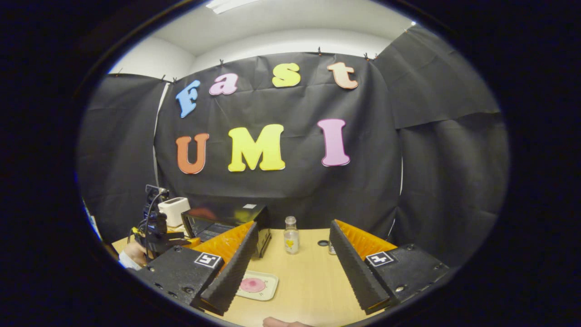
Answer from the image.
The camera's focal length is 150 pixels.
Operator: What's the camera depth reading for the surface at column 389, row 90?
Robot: 656 millimetres
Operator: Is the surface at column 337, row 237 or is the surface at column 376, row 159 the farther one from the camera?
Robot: The surface at column 376, row 159
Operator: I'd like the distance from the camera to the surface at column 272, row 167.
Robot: 790 millimetres
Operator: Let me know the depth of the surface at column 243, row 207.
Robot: 610 millimetres
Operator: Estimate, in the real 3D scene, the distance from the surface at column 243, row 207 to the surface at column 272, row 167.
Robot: 292 millimetres
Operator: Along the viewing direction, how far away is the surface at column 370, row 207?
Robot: 729 millimetres
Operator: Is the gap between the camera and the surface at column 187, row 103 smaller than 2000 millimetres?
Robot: Yes
